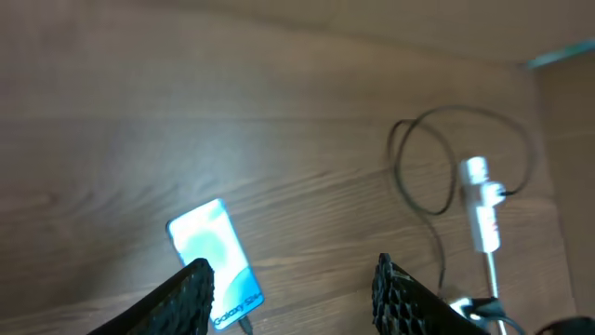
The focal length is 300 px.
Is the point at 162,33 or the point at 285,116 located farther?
the point at 285,116

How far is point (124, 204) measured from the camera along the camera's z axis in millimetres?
365

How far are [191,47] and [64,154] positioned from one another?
211mm

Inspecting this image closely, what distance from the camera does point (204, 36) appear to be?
0.44 m

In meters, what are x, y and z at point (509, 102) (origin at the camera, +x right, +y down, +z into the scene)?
(0.570, -0.177, 0.811)

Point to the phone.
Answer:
(216, 263)

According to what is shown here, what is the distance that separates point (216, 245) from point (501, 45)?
0.77 metres

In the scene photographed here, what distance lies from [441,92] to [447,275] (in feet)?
1.30

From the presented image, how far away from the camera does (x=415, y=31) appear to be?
59.5 centimetres

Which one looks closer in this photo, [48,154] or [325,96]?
[48,154]

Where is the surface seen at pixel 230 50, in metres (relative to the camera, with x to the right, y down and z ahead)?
(-0.103, -0.176, 0.454)

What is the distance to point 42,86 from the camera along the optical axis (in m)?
0.34

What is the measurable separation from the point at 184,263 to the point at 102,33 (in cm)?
30.9

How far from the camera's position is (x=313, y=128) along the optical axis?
0.51m

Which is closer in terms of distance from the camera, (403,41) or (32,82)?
(32,82)

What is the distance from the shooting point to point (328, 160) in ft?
1.68

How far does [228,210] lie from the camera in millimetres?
422

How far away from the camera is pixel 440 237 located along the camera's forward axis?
61.8cm
